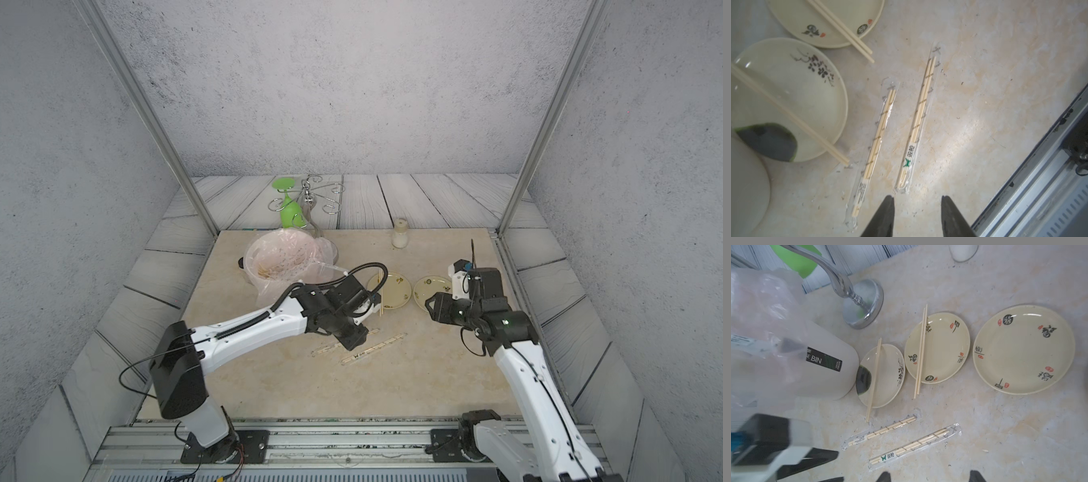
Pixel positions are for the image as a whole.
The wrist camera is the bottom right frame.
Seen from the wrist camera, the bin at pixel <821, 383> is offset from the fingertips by 24.3 centimetres left.
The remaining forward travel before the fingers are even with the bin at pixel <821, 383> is 25.5 centimetres.
